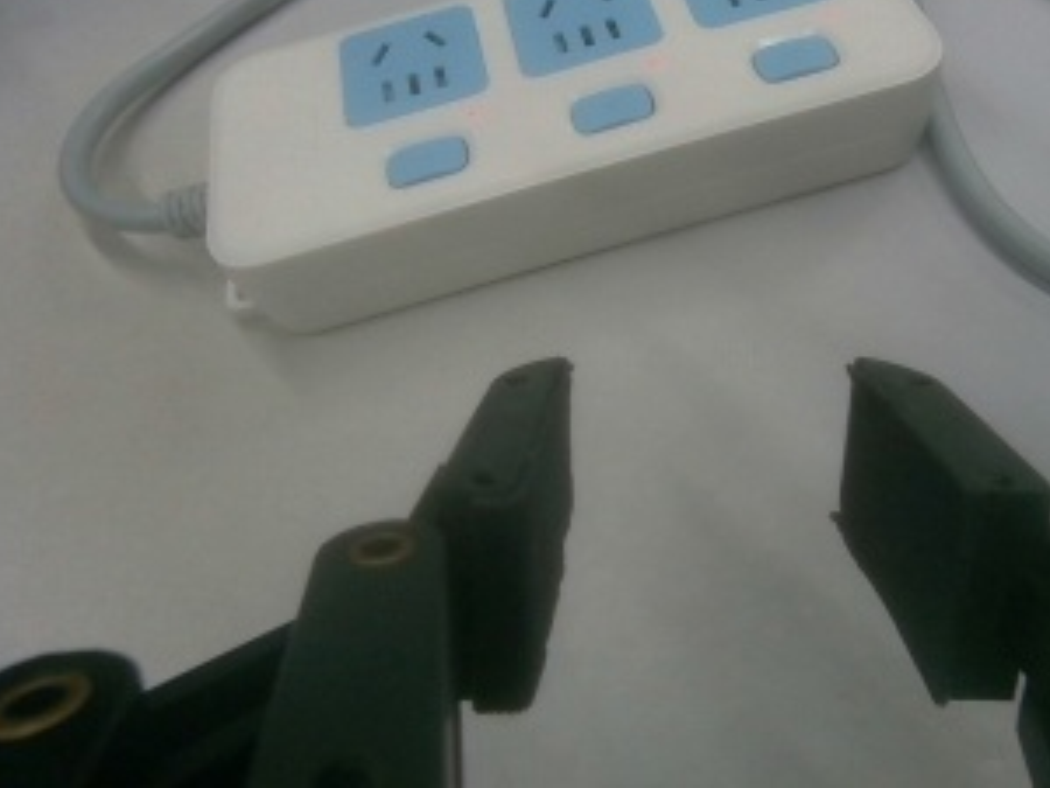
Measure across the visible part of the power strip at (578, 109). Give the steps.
Actual size ~ 16.4 cm
Edges: (207, 215), (917, 13)
Apparent size = sqrt((917 - 207)**2 + (215 - 13)**2) = 738 px
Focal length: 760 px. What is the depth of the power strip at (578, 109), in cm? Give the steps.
Depth = focal length * actual size / apparent size = 760 * 16.4 / 738 = 16.9 cm
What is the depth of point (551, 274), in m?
0.18
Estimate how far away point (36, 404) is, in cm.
18.2
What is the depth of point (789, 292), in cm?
17.3
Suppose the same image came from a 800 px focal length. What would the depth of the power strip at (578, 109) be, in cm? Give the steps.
Depth = focal length * actual size / apparent size = 800 * 16.4 / 738 = 17.8 cm
